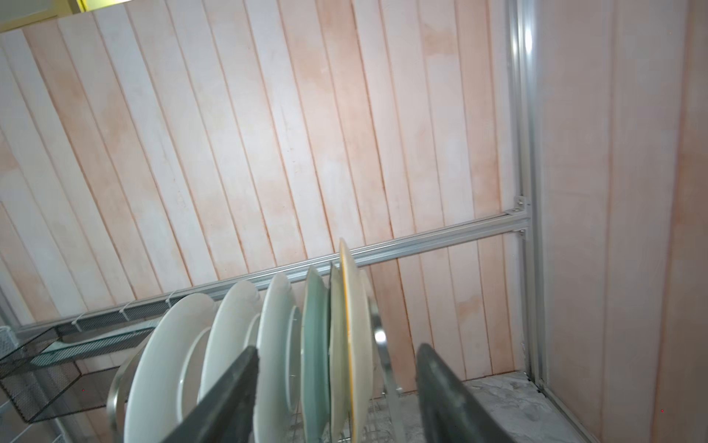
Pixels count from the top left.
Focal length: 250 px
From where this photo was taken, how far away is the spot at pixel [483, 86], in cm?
49.8
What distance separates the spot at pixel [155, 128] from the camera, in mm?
516
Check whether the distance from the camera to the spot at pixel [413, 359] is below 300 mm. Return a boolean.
False
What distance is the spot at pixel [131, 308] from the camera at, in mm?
556
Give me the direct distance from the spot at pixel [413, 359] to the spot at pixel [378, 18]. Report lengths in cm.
70.8
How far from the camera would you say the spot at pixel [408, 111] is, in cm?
51.3
